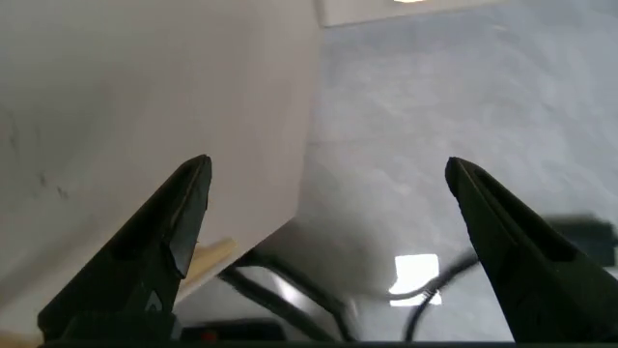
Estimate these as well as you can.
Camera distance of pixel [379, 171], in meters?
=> 0.728
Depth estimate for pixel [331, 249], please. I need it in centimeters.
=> 74.1
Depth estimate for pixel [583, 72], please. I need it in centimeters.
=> 66.5
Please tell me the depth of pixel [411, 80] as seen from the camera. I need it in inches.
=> 28.2
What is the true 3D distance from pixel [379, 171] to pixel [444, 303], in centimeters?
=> 33.2
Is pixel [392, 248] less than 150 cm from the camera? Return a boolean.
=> true
